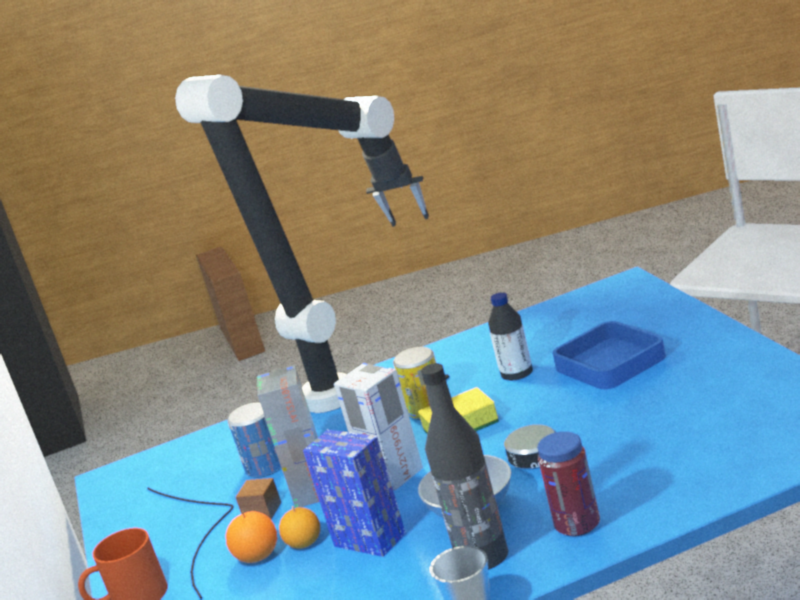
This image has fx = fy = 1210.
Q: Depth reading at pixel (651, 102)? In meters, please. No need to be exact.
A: 4.9 m
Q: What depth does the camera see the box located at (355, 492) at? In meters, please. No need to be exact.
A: 1.7 m
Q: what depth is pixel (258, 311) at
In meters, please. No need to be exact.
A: 5.0 m
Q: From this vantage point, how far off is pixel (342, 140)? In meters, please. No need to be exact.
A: 4.8 m
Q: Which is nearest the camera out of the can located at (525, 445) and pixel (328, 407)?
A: the can located at (525, 445)
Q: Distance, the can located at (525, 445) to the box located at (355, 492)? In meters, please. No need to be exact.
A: 0.3 m
